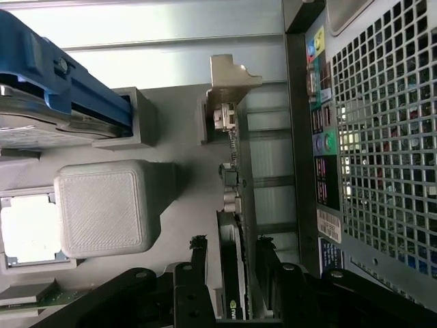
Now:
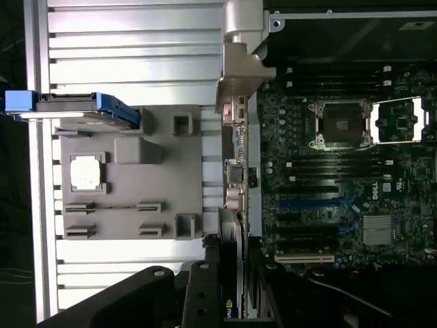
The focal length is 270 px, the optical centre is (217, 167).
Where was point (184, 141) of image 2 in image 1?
[218, 151]
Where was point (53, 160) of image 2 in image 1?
out of view
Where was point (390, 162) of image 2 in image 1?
out of view
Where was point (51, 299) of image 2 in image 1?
out of view
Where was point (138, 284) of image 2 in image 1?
on the gripper
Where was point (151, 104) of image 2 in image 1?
[152, 86]
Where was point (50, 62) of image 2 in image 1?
out of view
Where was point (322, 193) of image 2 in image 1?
out of view
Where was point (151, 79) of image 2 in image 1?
[147, 40]
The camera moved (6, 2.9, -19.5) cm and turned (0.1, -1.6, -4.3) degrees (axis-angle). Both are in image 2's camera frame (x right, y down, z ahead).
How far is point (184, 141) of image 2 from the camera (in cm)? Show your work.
In image 1: (218, 151)
Lens distortion: small
Without the rotation = (218, 151) rotated by (-0.1, 1.6, 4.3) degrees = (227, 152)
Shift in x = 227 − 184 = 43 px
Pixels from centre = 227 − 217 = 10 px
Depth = (focal length × move right − pixels from centre × move ahead) / shift = (270 × 6 − 10 × (-19.5)) / 43 = (1620 − (-195)) / 43 = 1815 / 43 = 42.2 cm
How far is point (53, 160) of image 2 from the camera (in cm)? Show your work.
In image 1: out of view, so can't triangulate
Depth ≈ 42.1 cm
